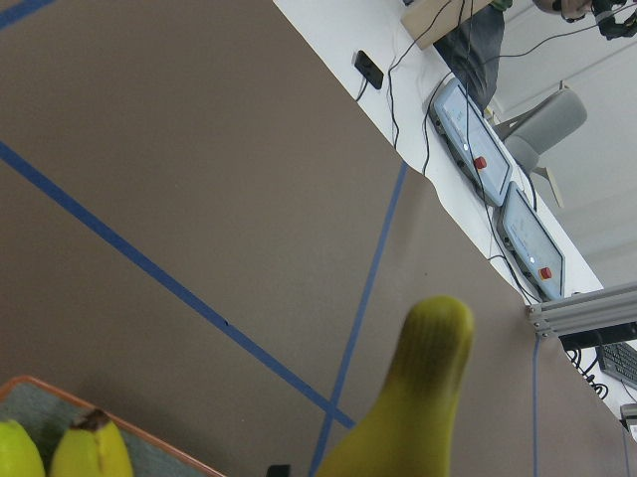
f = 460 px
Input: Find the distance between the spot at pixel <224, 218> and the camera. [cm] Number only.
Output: 42.1
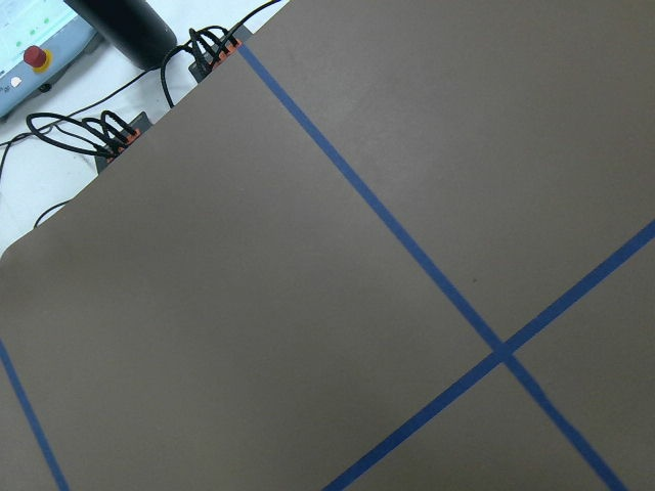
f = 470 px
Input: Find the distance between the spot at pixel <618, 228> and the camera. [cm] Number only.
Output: 37.4
